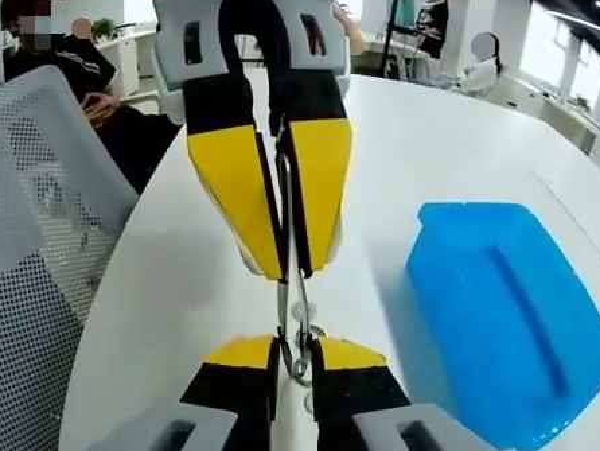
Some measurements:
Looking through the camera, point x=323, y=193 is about 8.4 cm away.
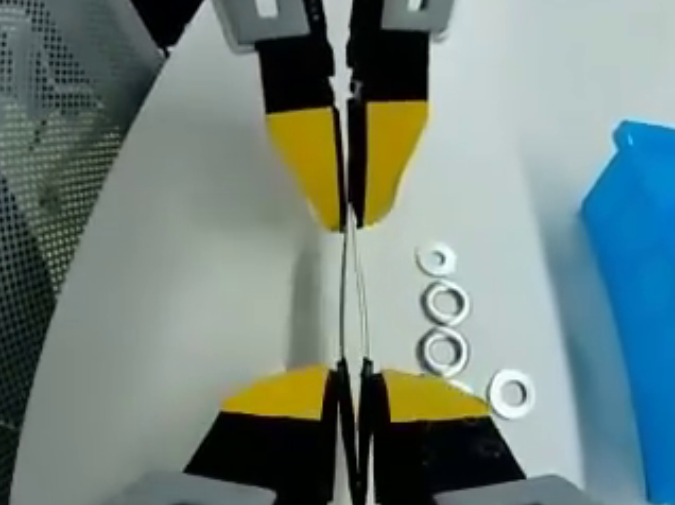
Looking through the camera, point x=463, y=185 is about 20.5 cm away.
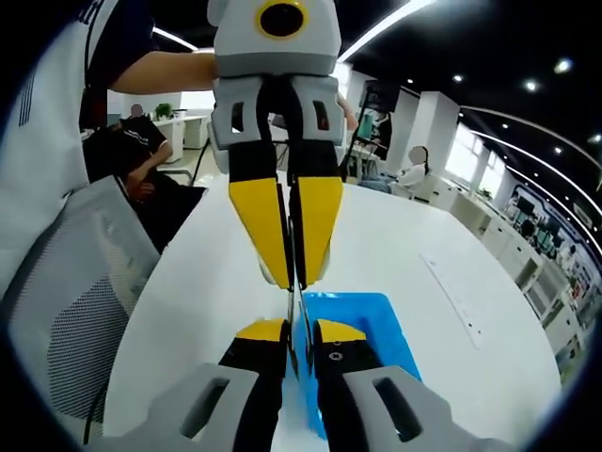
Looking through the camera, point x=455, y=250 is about 53.7 cm away.
